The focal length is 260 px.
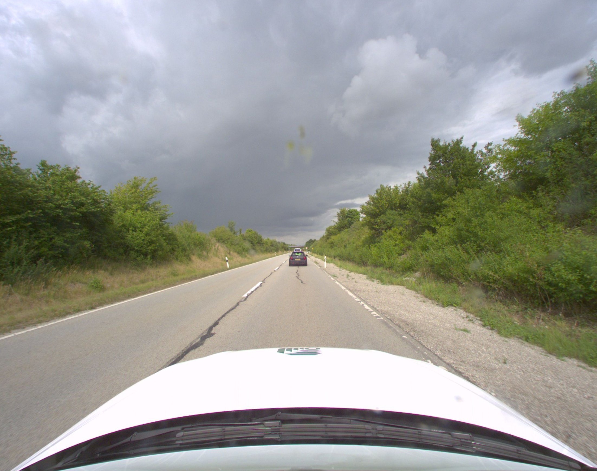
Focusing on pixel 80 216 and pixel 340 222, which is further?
pixel 340 222

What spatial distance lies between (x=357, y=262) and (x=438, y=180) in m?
11.2

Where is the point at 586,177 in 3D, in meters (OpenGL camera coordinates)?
(9.73, 1.91, -9.13)

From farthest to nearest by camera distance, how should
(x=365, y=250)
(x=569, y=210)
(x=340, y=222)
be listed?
(x=340, y=222), (x=365, y=250), (x=569, y=210)

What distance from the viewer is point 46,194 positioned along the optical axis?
411 inches

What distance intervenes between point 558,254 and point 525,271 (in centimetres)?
99

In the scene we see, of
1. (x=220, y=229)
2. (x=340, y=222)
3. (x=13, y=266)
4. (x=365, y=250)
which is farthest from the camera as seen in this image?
(x=340, y=222)

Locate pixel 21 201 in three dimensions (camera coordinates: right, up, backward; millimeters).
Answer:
(-10455, 1244, -9817)

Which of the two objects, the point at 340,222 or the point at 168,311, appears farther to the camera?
the point at 340,222

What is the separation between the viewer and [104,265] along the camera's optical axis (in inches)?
539

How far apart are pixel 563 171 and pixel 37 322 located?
624 inches

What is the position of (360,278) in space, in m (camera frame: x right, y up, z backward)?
(3.57, -2.49, -15.12)

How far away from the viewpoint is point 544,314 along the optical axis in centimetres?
576

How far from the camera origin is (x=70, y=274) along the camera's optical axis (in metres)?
11.0

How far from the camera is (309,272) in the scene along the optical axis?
59.7 ft

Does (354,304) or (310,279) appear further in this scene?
(310,279)

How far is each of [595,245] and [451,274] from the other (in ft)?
15.2

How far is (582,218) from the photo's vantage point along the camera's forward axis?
27.2 ft

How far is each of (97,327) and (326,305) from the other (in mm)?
5201

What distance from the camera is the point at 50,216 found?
11501 millimetres

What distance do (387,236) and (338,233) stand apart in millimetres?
38096

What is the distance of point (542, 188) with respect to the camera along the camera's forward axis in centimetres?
1029

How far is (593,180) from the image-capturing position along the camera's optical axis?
899 cm
